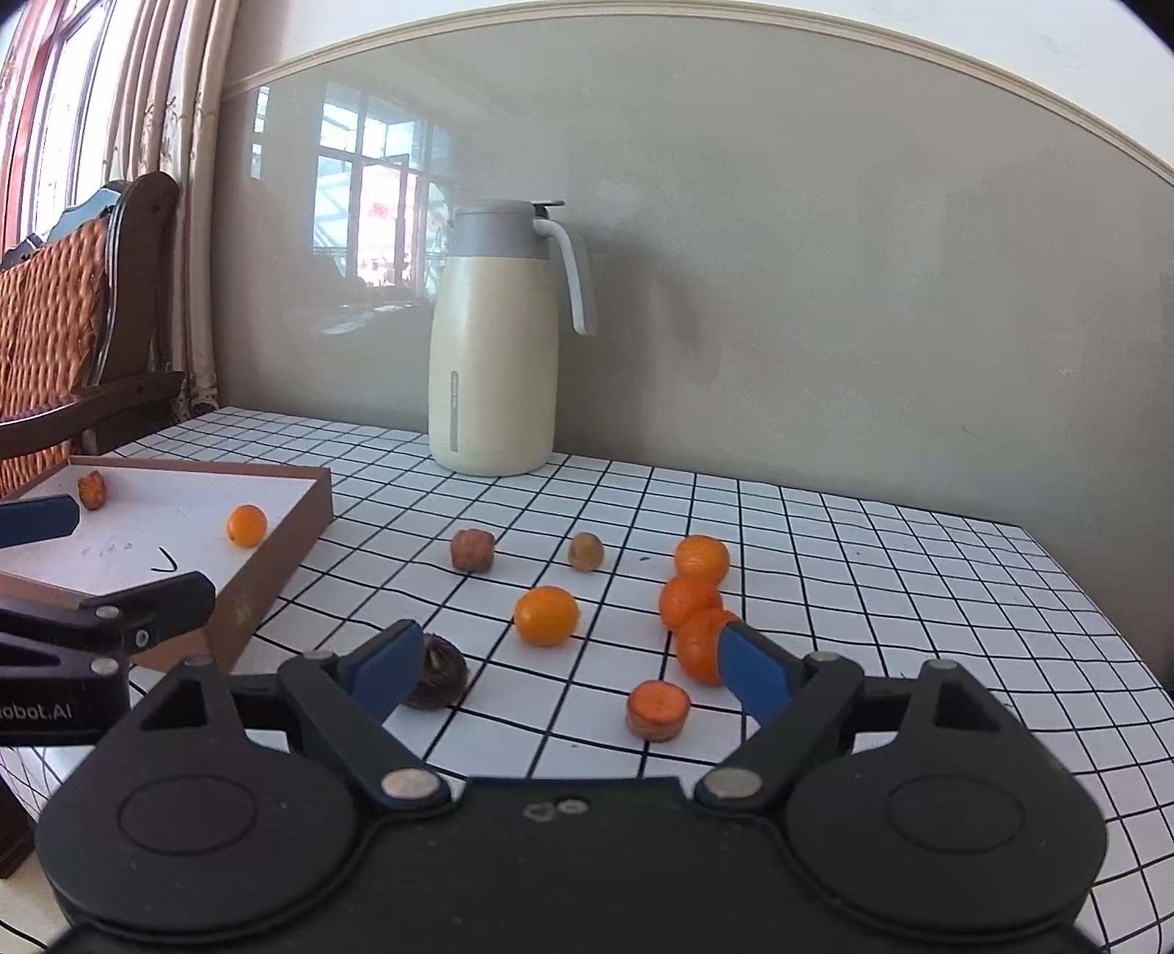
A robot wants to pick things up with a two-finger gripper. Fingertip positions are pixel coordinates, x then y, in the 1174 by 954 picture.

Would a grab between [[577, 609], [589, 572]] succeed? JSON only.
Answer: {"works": false, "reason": "misses"}

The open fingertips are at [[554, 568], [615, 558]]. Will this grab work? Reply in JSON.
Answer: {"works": true}

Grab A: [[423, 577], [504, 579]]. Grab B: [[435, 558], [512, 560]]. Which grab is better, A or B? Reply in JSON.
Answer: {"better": "B", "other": "misses"}

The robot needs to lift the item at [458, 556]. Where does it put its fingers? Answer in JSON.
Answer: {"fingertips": [[439, 560], [508, 565]]}

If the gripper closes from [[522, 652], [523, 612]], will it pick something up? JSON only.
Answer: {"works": true}

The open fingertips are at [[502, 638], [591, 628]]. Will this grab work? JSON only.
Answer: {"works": true}

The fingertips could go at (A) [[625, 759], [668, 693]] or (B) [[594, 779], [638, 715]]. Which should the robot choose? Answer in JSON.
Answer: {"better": "A", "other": "finger_hits_object"}

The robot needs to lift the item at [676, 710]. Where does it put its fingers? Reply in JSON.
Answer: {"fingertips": [[603, 715], [704, 735]]}

